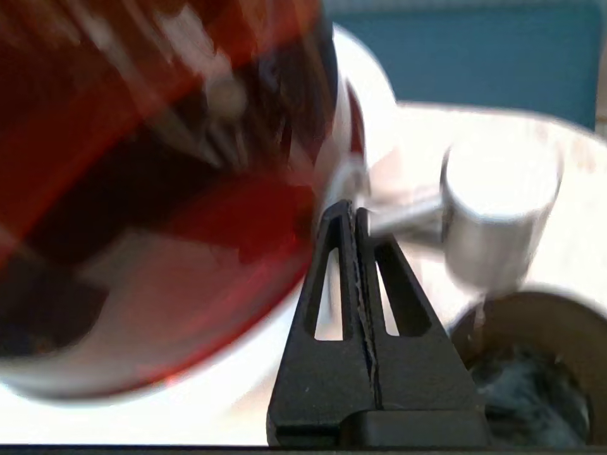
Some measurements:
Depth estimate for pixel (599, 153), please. 36.9 cm
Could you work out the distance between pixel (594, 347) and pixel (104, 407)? 19.6 cm
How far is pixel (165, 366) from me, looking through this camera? 12.0 cm
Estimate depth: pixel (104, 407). 12.3 cm
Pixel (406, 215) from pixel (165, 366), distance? 8.1 cm
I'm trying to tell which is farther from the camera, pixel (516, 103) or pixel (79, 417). Pixel (516, 103)
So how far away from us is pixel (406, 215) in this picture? 10.6 cm
